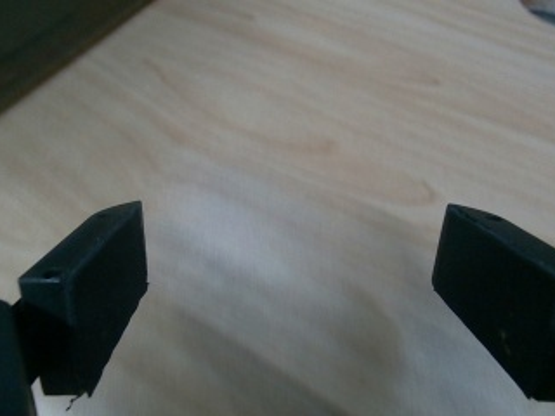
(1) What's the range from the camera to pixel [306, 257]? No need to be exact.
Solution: Looking through the camera, pixel [306, 257] is about 13 cm away.
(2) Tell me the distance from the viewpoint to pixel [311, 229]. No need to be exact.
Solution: Looking through the camera, pixel [311, 229] is about 13 cm away.
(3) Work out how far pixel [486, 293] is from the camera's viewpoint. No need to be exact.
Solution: From the lens, pixel [486, 293] is about 8 cm away.
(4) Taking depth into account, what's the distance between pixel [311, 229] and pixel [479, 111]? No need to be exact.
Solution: The 3D distance between pixel [311, 229] and pixel [479, 111] comes to 10 cm.
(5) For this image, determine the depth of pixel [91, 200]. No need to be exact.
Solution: From where the picture was taken, pixel [91, 200] is about 13 cm away.
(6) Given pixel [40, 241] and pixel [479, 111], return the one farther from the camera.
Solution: Of pixel [40, 241] and pixel [479, 111], the one sitting further away is pixel [479, 111].
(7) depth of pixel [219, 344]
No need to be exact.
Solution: From the lens, pixel [219, 344] is about 11 cm away.
